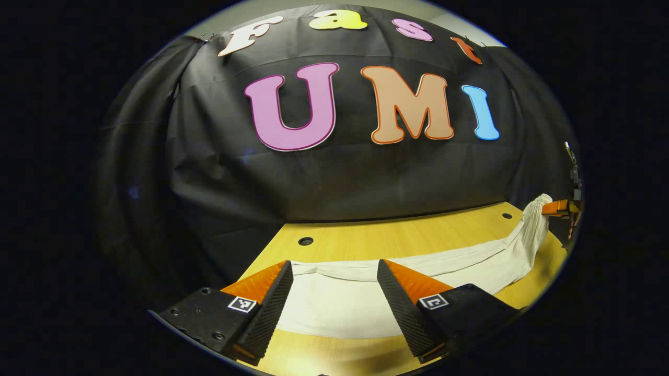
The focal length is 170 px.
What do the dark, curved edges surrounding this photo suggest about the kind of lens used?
They suggest a fisheye or very wide-angle lens, which leaves a rounded view with black around it.
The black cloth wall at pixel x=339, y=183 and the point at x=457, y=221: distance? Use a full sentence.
The straight-line distance between the black cloth wall at pixel x=339, y=183 and the point at x=457, y=221 is 46.4 centimeters.
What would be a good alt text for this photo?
A fisheye view of a gripper over a wooden table with pale fabric on it, facing a black backdrop with colorful letters.
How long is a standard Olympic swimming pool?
A standard Olympic swimming pool is 50 metres long.
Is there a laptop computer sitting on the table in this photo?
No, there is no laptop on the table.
